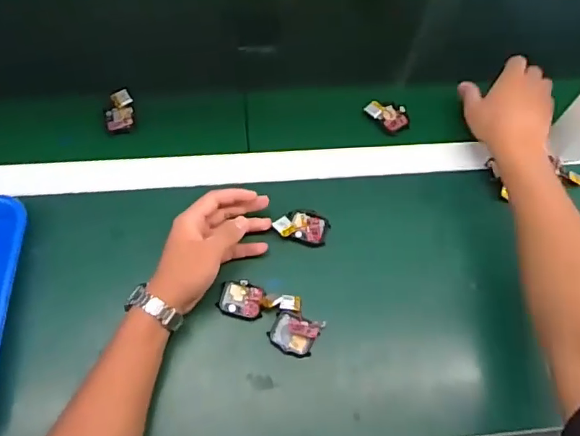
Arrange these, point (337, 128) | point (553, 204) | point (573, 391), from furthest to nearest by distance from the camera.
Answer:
point (337, 128) > point (553, 204) > point (573, 391)

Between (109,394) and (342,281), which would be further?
(342,281)

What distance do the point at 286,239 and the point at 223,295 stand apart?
0.300 feet

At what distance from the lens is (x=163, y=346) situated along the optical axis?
0.472 metres

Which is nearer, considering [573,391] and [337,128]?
[573,391]

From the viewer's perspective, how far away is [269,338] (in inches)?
20.19

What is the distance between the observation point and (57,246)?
1.911 feet

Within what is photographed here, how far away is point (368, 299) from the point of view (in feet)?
1.773

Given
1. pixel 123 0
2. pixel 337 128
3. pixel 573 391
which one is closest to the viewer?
pixel 573 391

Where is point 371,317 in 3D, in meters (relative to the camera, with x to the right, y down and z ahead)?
(0.086, 0.105, 0.534)

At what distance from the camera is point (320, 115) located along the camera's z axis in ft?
2.117

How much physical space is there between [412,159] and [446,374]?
0.254 metres

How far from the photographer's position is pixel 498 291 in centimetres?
57.1

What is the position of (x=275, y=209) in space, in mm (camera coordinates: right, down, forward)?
(-16, -10, 581)

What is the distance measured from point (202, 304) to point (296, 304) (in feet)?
0.316

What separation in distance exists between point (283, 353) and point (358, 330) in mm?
82

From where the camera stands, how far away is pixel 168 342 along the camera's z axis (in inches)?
19.67

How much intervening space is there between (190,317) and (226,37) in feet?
1.614

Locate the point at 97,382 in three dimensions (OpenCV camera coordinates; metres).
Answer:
(-0.165, 0.141, 0.433)

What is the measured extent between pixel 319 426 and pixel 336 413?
21mm

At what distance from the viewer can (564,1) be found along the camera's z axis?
2.626 ft

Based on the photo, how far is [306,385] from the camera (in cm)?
49.9

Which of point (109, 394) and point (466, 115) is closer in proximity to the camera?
point (109, 394)
